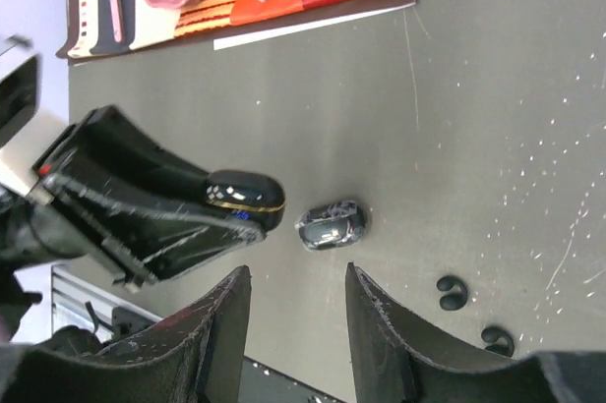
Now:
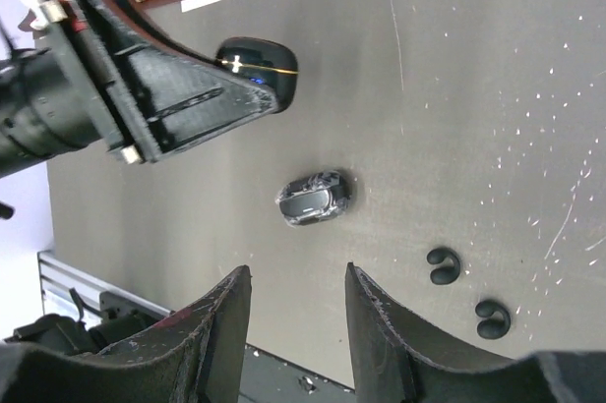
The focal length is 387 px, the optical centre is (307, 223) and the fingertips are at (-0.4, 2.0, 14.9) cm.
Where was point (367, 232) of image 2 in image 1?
[380, 259]
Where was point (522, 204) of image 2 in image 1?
[526, 239]
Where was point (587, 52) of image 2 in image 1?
[584, 107]
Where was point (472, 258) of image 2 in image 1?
[479, 286]
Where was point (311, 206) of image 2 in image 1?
[329, 233]
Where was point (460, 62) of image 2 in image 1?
[471, 109]
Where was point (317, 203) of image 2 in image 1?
[335, 230]
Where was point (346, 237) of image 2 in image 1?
[360, 263]
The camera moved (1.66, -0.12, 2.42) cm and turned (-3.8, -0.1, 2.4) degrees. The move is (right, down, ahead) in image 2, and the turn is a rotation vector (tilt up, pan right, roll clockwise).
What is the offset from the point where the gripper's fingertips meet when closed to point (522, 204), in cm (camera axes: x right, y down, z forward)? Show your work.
Match in image 1: (526, 239)
Lens distortion: small
Without the rotation = (526, 239) rotated by (3.8, 0.1, -2.4) degrees = (527, 204)
Disparity in x = 527 - 522 = 5 px, too small to triangulate
Depth by eye ≈ 25.4 cm
Right of the camera ≈ 14.3 cm
Down from the camera ≈ -1.2 cm
From the fingertips = (right, down, depth) - fingertips = (14.3, -1.2, 25.4) - (-0.4, 2.0, 14.9) = (14.7, -3.2, 10.5) cm
Is that point where the fingertips would close? no
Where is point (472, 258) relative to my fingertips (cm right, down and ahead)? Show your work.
Match in image 1: (479, 286)
Lens distortion: small
Without the rotation = (479, 286) rotated by (3.8, 0.1, -2.4) degrees = (480, 253)
Disparity in x = 480 - 472 = 8 px, too small to triangulate
Depth by eye ≈ 27.7 cm
Right of the camera = (x - centre x) * depth / focal length = (472 - 307) * 27.7 / 387 = 11.8 cm
Down from the camera = (y - centre y) * depth / focal length = (258 - 223) * 27.7 / 387 = 2.5 cm
From the fingertips = (right, down, depth) - fingertips = (11.8, 2.5, 27.7) - (-0.4, 2.0, 14.9) = (12.2, 0.5, 12.8) cm
Is that point where the fingertips would close? no
